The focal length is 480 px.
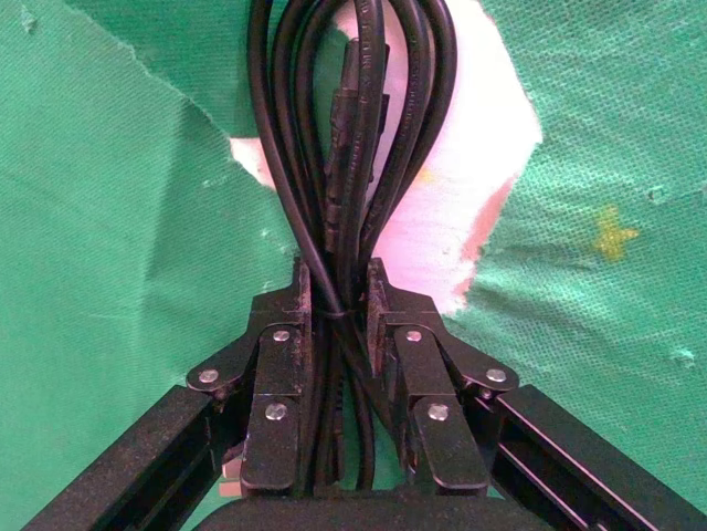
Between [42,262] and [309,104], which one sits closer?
[309,104]

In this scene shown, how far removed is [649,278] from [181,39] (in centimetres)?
16.6

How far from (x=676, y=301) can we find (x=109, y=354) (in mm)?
225

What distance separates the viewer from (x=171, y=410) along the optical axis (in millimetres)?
94

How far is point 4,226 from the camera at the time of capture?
206mm

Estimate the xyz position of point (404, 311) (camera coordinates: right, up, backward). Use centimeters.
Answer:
(1.4, -1.3, -13.6)

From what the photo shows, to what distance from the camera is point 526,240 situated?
157 mm

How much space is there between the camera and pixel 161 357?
0.692ft

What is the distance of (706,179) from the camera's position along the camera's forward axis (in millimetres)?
143

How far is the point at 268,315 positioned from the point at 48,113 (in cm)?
13.4

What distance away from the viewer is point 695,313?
0.505 feet

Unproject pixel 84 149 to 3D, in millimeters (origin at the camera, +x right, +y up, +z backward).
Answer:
(-108, 46, -183)

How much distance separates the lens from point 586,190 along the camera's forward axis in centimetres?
14.9

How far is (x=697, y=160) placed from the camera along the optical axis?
14.2 centimetres

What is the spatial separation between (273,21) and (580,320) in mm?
136

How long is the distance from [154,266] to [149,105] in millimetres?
64

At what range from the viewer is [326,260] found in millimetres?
155

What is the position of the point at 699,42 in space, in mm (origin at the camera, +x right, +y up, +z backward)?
(89, 58, -133)

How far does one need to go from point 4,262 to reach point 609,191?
251 mm

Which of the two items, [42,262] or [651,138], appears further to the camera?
[42,262]
